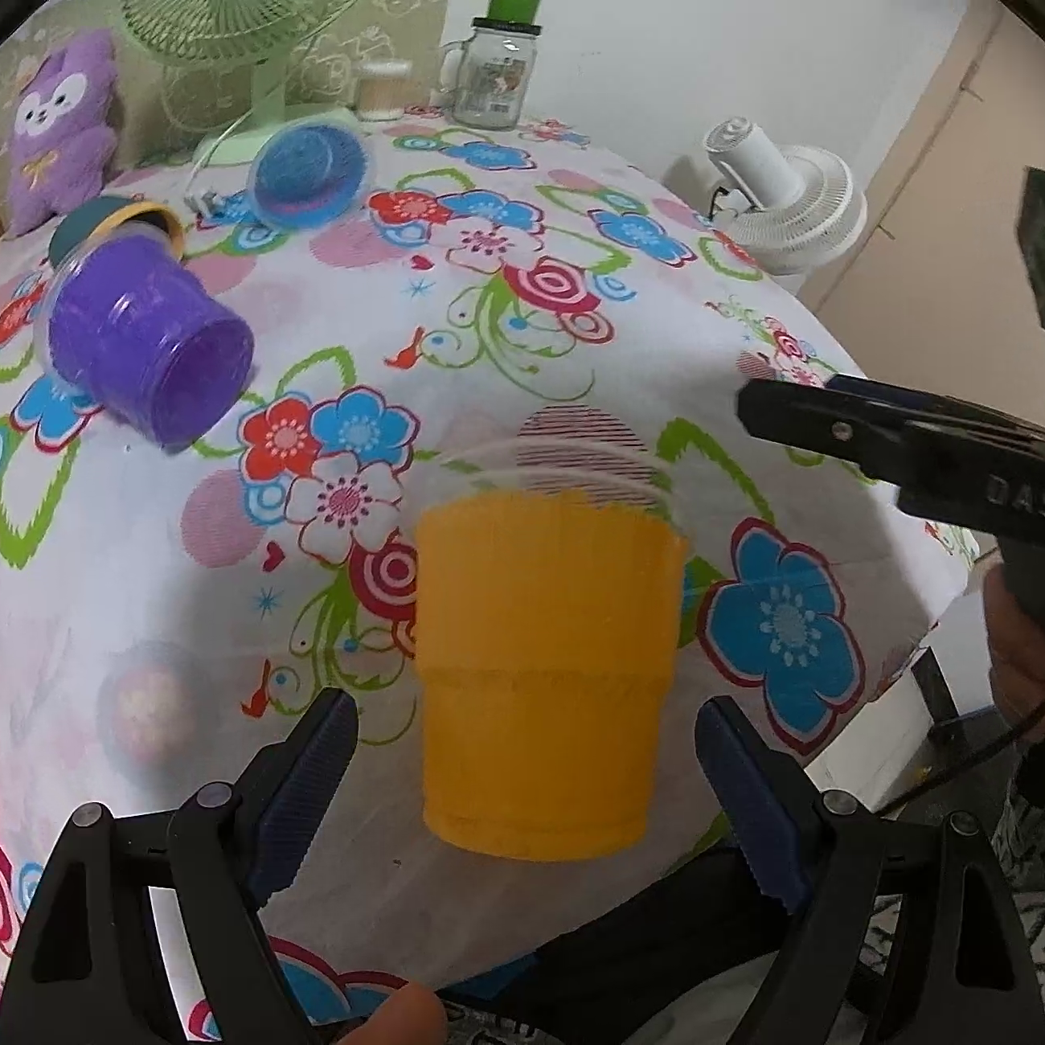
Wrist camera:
Query: The blue cup at (307, 172) is the target. Which way does the orange cup at (546, 682) have to move in the image to reach it, right or left?
A) right
B) left
Result: B) left
Query: I need the orange cup at (546, 682) at the purple cup at (146, 345). Do I move it left or right in the picture?
A) right
B) left
Result: B) left
Query: From this view, does the orange cup at (546, 682) appear wider than 3 cm?
A) No
B) Yes
Result: B) Yes
Query: What depth direction, closer to the camera or farther from it, takes the blue cup at (307, 172) to the orange cup at (546, 682)?
A) closer
B) farther
Result: A) closer
Query: is the blue cup at (307, 172) farther from the camera than the purple cup at (146, 345) or closer? pick one please
A) farther
B) closer
Result: A) farther
